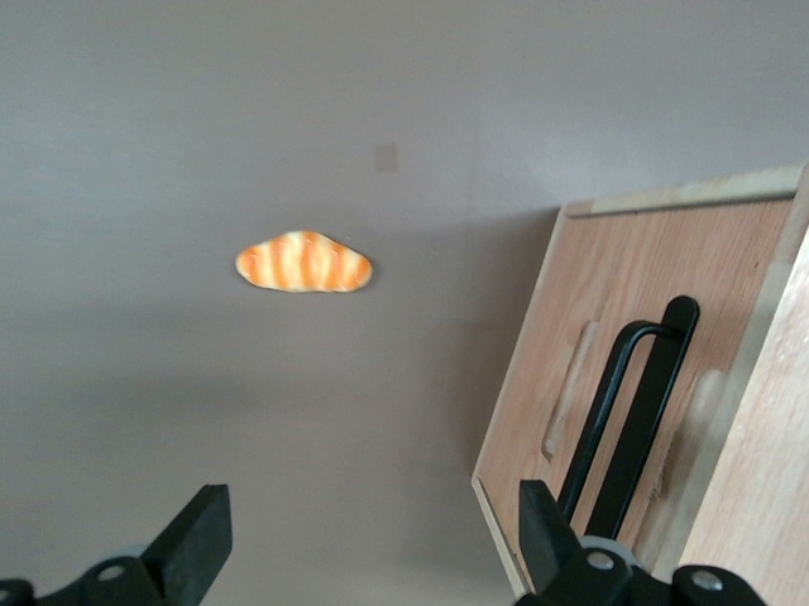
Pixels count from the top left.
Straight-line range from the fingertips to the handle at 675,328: 22.3 centimetres.
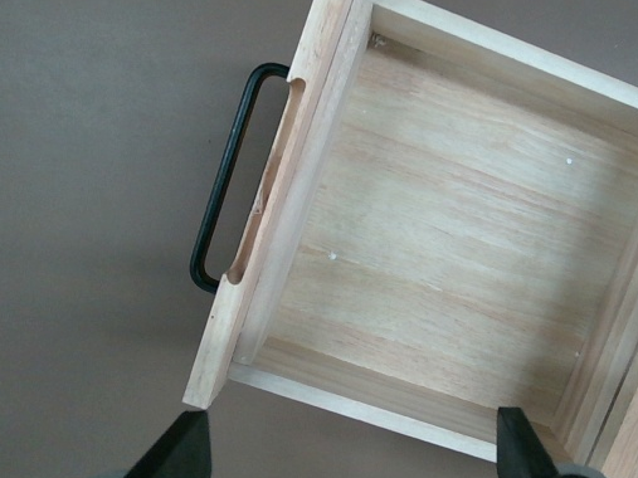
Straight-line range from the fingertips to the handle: 28.4 centimetres.
